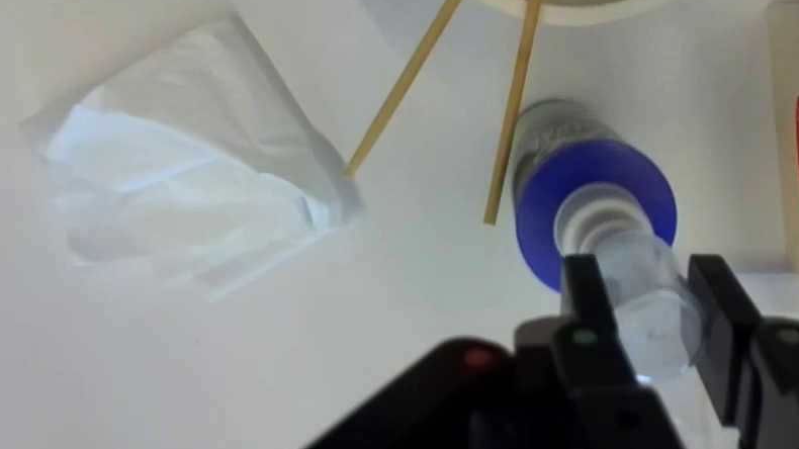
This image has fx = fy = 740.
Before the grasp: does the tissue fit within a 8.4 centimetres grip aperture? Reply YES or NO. NO.
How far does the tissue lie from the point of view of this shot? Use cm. 35.4 centimetres or so.
